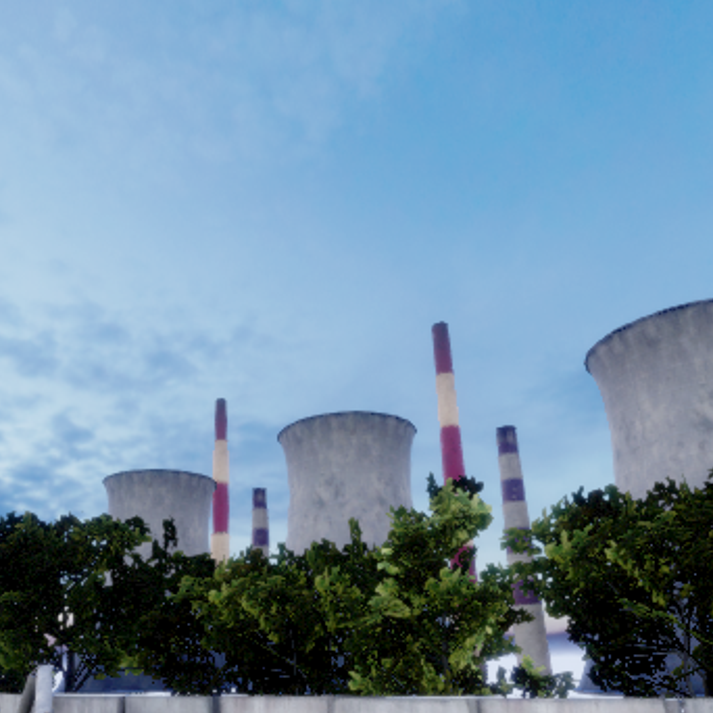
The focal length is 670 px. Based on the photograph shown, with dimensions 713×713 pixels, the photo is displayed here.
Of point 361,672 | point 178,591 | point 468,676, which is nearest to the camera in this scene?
point 361,672

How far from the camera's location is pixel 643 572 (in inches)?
477

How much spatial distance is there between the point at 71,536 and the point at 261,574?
11.0 metres

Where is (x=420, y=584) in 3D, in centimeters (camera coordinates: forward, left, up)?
(1326, -128, -481)

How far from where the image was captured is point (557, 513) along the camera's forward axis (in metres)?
14.9

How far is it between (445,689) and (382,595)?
2337mm

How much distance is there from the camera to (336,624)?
1317 centimetres

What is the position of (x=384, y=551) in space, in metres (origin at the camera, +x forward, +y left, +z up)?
(13.07, -0.54, -4.05)

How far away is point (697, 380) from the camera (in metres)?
82.4

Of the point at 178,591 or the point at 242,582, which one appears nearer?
the point at 242,582

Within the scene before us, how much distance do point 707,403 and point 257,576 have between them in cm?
7837

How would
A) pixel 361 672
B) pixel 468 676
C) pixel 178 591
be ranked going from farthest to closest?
1. pixel 178 591
2. pixel 468 676
3. pixel 361 672

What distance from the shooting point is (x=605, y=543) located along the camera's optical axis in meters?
12.8

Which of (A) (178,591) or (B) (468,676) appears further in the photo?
(A) (178,591)

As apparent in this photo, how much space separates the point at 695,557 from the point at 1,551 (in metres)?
19.6

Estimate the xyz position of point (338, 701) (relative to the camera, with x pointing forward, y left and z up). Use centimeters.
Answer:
(1097, 32, -620)

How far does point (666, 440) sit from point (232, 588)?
78095 millimetres

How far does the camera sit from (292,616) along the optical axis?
14041 millimetres

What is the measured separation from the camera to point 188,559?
22548mm

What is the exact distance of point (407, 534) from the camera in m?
13.2

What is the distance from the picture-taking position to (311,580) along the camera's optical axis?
57.0 ft

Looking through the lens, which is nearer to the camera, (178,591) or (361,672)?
(361,672)

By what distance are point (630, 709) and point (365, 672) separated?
4.50m
